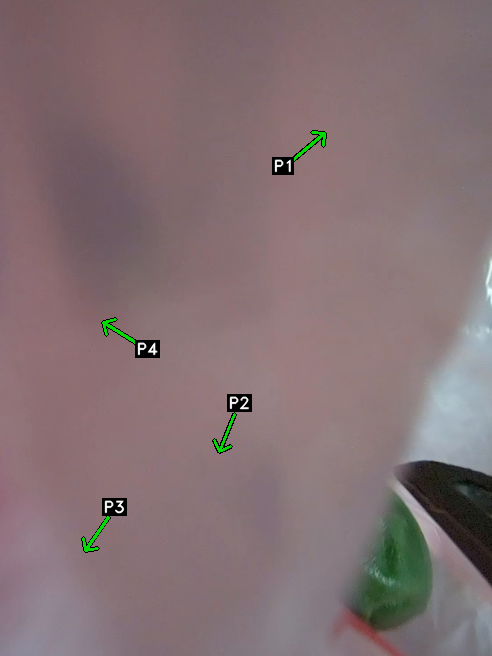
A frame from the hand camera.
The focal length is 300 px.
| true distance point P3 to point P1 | 13.6 in |
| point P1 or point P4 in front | Point P1 |
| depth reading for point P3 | 10.3 in |
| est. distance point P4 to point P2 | 4.2 in |
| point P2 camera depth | 7.7 in |
